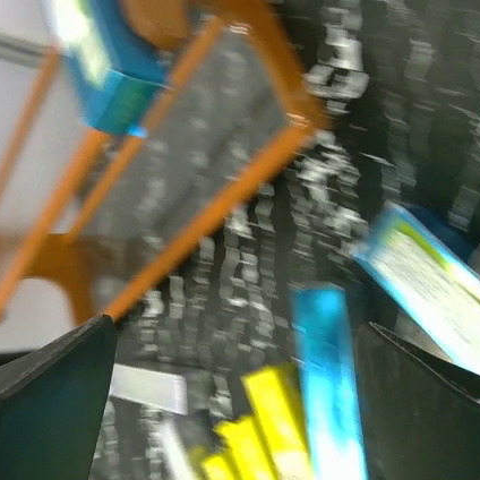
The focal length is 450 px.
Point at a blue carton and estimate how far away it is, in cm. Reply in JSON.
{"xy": [117, 70], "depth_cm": 25.6}
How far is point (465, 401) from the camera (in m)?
0.080
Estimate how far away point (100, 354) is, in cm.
13.6
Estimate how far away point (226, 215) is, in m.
0.479
